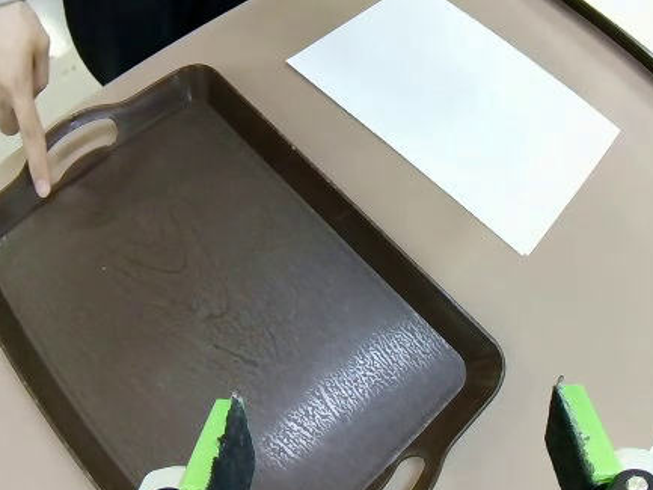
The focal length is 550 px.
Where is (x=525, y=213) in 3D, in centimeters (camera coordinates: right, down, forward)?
(18.2, -2.9, 47.7)

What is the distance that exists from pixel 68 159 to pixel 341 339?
291mm

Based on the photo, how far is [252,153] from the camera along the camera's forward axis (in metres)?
0.472

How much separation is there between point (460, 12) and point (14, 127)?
0.488m

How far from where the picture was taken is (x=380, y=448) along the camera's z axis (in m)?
0.381

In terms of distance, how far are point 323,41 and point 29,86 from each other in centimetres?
29.8

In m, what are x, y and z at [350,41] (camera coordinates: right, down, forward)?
(0.022, -0.213, 0.545)

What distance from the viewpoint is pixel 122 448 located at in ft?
1.198

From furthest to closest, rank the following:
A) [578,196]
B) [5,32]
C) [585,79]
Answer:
[585,79] > [578,196] > [5,32]

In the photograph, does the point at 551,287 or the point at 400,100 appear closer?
the point at 551,287

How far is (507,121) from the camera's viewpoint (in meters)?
0.520

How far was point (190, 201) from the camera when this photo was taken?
44.9 cm

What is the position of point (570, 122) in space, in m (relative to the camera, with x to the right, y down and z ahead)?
(0.258, -0.131, 0.529)

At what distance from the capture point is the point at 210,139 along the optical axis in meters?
0.475

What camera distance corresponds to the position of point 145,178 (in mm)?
455

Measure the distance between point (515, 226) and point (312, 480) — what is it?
279 mm

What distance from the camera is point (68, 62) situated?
1621mm

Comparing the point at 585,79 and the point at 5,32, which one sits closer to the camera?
the point at 5,32

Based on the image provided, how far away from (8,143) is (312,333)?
1484 mm

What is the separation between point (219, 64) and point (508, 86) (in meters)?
0.303

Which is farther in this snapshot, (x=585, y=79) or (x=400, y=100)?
(x=585, y=79)

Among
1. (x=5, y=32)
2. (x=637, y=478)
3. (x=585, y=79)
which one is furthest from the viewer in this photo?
(x=585, y=79)

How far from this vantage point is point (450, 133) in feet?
1.660
